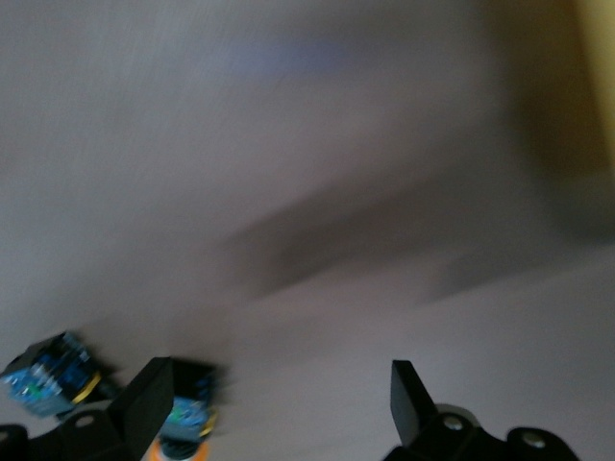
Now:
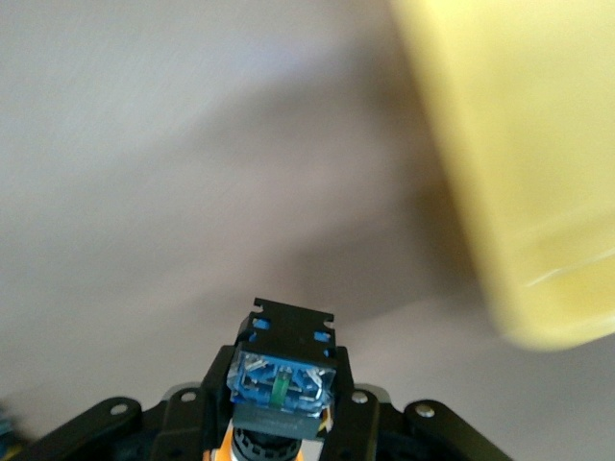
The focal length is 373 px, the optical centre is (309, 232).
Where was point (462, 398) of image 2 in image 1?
[544, 323]
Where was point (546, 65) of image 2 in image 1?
out of view
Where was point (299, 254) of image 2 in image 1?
[355, 164]
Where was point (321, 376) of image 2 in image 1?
moved
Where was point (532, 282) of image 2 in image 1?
out of view
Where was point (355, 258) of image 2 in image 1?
[420, 165]
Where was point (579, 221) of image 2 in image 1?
out of view
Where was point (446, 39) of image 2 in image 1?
out of view
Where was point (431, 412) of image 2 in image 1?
on the gripper
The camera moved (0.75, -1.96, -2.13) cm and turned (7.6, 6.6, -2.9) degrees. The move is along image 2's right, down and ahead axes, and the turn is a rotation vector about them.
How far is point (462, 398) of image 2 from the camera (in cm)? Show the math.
In image 1: (544, 323)
Lens distortion: small
Without the rotation = (544, 323) rotated by (-7.6, -6.6, 2.9) degrees = (490, 381)
Parallax in x = 490 - 462 = 28 px
Pixels from centre = 490 - 309 = 181 px
Depth = (focal length * move right - pixels from centre * move ahead) / parallax = (373 * 0.75 - 181 * (-2.13)) / 28 = (279.75 - (-385.53)) / 28 = 665.28 / 28 = 23.8 cm
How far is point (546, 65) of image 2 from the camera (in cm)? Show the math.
In image 1: out of view, so can't triangulate
Estimated depth: about 16.5 cm
